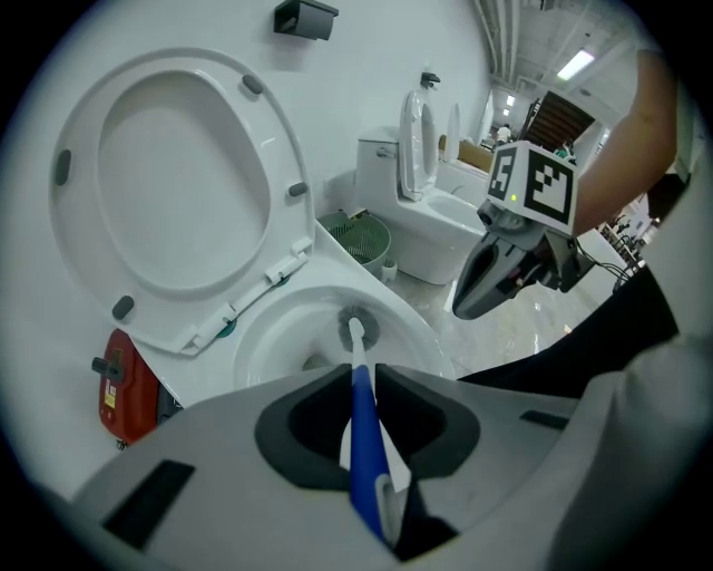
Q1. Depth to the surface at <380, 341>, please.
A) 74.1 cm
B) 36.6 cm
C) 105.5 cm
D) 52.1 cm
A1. B)

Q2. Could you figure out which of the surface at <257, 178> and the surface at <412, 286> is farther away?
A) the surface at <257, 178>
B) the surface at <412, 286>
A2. B)

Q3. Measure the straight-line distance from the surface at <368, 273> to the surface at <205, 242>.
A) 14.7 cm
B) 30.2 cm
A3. B)

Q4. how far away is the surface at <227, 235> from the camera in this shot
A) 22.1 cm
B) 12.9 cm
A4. A)

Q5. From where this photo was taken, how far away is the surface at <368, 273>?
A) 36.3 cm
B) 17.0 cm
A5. A)

